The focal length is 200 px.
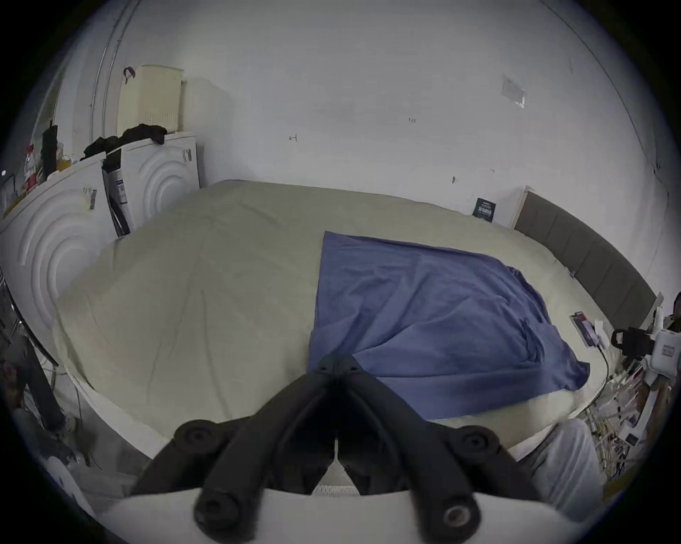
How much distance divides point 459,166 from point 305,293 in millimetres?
1202

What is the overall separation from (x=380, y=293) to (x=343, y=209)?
46.3cm

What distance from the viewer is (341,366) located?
0.097 metres

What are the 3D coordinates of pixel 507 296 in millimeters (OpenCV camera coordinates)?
(409, 57, 384)

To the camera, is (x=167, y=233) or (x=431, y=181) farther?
(x=431, y=181)

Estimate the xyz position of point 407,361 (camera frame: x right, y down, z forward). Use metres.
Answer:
(0.091, 0.122, 0.250)

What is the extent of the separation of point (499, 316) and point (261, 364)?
44.6 centimetres

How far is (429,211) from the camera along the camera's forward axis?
888 mm

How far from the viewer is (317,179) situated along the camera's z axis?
3.523 ft

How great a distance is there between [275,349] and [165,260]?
0.378m

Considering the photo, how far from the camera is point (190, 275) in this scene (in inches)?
13.28

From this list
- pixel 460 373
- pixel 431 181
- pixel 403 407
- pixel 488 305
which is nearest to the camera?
pixel 403 407

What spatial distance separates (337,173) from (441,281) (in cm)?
90.6

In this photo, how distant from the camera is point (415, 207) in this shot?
90.2 centimetres

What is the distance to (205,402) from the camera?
0.171 meters

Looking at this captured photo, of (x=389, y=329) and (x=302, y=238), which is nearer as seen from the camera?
(x=389, y=329)

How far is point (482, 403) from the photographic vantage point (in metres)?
0.194

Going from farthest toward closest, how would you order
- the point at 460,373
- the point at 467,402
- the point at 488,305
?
the point at 488,305 > the point at 460,373 > the point at 467,402

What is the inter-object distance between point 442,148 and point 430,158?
0.321 ft

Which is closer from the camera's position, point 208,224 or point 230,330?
point 230,330

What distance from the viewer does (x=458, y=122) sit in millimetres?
807

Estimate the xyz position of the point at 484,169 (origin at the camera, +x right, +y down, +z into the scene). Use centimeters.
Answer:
(90.7, -65.4, 94.9)

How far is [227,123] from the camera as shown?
85.4 centimetres
